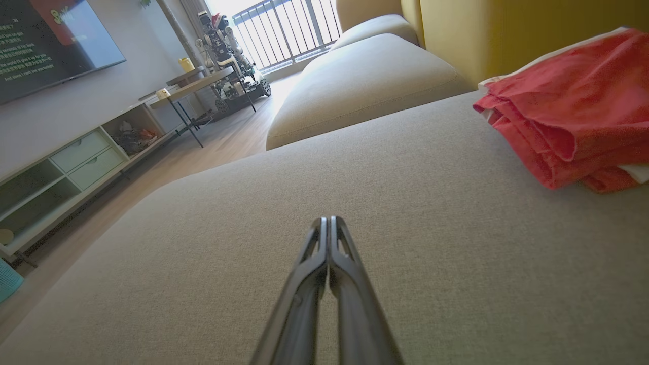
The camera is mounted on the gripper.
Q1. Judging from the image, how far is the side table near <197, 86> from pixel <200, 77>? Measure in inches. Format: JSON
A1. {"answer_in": 37.7}

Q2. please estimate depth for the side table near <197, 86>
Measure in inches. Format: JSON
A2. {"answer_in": 81.3}

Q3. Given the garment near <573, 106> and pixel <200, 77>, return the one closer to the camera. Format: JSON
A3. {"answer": "garment near <573, 106>"}

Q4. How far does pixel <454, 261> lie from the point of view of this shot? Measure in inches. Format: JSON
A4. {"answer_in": 7.2}

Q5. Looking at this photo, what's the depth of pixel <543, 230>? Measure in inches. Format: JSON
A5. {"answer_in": 6.9}

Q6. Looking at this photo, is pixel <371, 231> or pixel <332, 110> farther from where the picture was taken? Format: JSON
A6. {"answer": "pixel <332, 110>"}

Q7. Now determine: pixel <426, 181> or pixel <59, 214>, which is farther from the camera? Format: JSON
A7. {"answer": "pixel <59, 214>"}

